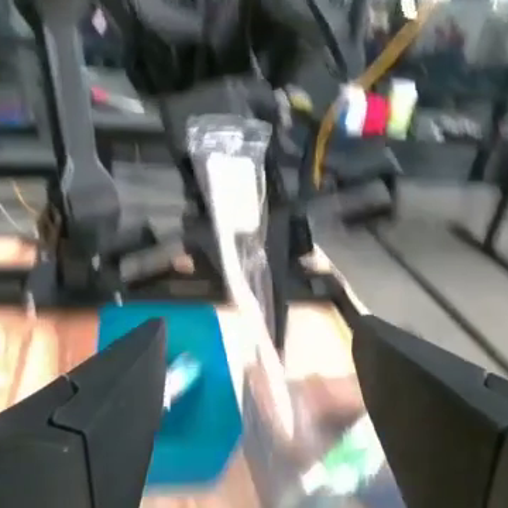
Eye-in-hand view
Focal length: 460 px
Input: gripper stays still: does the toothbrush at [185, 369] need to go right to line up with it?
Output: Yes.
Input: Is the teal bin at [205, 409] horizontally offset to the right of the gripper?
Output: No.
